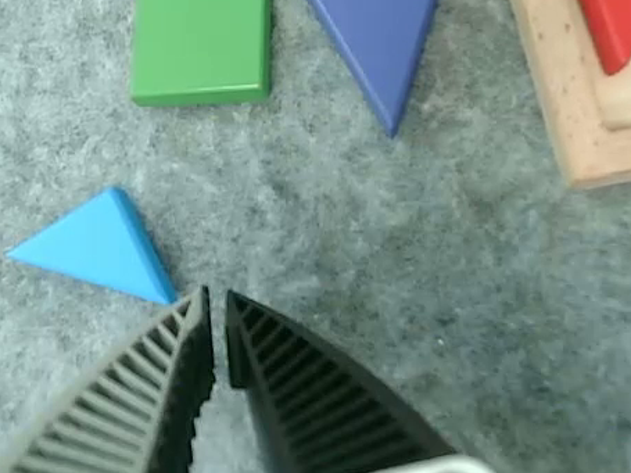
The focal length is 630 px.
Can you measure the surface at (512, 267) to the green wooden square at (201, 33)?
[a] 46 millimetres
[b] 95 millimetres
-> b
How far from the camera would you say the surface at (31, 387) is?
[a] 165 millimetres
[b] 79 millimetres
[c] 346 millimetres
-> a
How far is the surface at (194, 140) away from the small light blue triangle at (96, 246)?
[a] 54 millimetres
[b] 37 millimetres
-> b
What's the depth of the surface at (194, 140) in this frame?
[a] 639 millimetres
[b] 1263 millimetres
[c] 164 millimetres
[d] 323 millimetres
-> c
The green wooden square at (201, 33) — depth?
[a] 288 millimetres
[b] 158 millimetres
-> b
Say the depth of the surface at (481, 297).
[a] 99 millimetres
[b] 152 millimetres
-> b
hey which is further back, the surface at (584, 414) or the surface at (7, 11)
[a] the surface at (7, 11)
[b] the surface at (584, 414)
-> a
